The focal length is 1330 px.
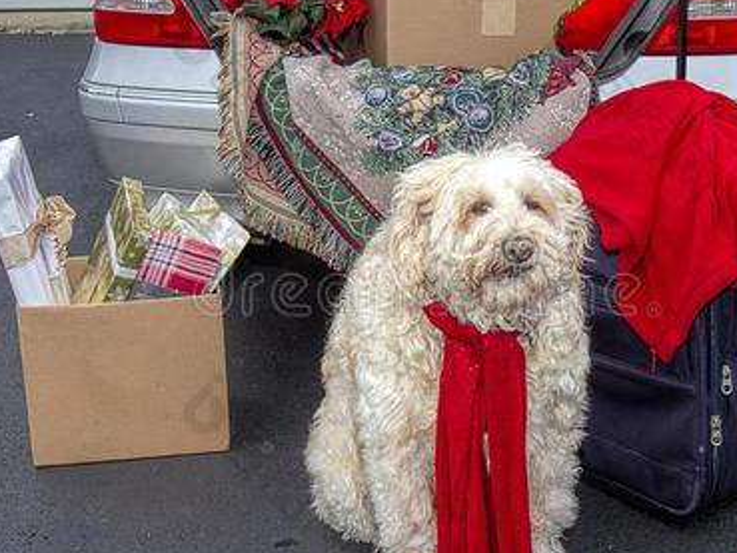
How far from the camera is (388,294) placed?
2.79m

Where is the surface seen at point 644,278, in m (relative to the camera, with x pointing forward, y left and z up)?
(3.03, -0.63, 0.00)

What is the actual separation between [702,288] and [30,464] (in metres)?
1.97

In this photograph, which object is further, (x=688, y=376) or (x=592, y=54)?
(x=592, y=54)

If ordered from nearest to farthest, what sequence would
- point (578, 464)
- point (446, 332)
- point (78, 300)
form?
point (446, 332), point (578, 464), point (78, 300)

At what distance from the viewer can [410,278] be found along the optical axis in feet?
8.65

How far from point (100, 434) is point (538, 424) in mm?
1371

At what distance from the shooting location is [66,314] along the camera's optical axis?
3.50 meters

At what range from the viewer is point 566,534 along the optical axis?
131 inches

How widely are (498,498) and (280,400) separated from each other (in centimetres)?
147

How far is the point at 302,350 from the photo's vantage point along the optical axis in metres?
4.46

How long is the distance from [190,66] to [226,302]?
50.1 inches

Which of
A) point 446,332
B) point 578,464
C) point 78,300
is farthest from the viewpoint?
point 78,300

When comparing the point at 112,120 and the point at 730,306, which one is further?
the point at 112,120

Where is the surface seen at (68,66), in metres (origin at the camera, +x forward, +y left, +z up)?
(8.76, 1.94, 1.36)

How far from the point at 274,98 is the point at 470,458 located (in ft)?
4.42

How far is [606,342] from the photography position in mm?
3199

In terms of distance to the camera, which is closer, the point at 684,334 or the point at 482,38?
the point at 684,334

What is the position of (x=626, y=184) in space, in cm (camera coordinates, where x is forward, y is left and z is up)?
(299, -58, 21)

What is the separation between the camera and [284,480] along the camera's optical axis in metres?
3.66

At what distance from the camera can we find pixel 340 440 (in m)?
3.15

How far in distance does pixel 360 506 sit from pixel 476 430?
1.83 ft

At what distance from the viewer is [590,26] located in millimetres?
3757
